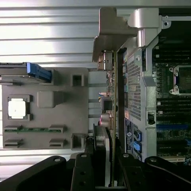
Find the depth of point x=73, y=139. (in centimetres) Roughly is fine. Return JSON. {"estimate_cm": 37}
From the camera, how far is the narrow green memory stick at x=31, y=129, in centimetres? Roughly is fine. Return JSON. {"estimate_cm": 38}
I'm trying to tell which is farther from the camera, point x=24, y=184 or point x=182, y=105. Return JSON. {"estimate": "point x=182, y=105"}
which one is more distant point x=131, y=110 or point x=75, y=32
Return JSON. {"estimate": "point x=75, y=32"}
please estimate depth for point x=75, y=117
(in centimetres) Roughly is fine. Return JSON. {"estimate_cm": 40}
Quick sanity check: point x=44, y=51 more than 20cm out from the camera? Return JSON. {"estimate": true}
